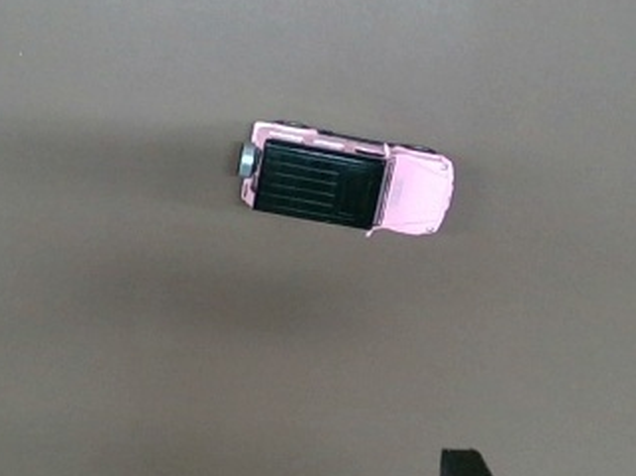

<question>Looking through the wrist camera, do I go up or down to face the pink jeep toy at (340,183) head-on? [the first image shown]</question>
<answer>up</answer>
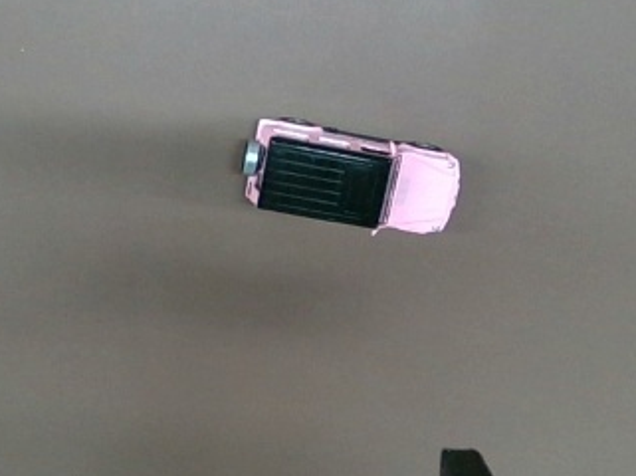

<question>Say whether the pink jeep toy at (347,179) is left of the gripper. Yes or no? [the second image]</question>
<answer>No</answer>
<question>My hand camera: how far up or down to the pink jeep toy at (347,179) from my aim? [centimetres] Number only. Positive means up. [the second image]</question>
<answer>3.6</answer>
